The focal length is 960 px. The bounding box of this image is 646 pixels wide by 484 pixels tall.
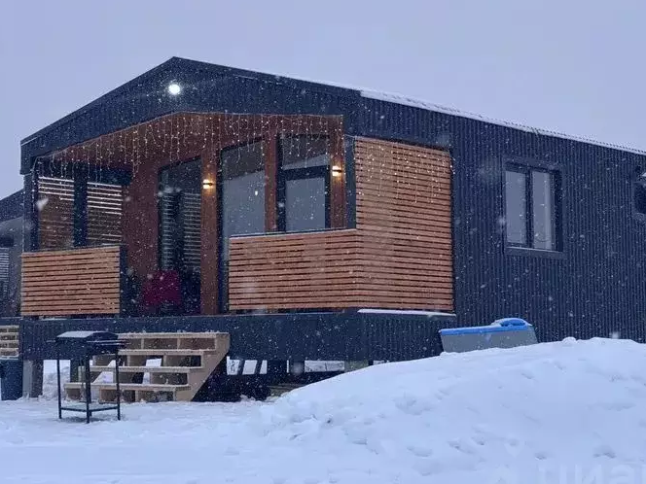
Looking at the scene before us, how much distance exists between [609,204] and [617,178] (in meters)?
0.51

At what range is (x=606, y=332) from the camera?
48.7ft

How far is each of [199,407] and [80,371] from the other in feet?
12.5

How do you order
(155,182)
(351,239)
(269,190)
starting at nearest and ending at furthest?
(351,239)
(269,190)
(155,182)

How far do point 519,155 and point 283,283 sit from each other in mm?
4129

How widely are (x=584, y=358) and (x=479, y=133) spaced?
5.26 m

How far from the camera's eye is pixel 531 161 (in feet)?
45.0

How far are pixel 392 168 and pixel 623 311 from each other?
5627mm

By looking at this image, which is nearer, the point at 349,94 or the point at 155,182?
the point at 349,94

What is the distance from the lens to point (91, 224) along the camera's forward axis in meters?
15.9

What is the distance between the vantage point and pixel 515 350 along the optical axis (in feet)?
30.4

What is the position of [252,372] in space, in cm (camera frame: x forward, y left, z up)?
(1911, 140, -258)

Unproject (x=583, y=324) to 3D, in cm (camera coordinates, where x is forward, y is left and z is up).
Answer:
(1437, -381, -120)

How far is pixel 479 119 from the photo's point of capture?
12.9 m

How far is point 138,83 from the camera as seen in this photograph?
1309cm

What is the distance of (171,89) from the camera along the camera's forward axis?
12.5 meters

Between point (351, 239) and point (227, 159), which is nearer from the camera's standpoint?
point (351, 239)

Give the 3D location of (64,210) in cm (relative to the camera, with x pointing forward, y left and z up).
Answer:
(1547, 419, 51)

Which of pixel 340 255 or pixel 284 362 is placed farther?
pixel 284 362

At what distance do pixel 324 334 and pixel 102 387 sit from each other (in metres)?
2.87

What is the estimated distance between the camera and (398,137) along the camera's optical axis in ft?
38.3

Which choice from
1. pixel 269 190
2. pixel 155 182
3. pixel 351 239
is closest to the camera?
pixel 351 239

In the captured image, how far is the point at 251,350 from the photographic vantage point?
11.7 m
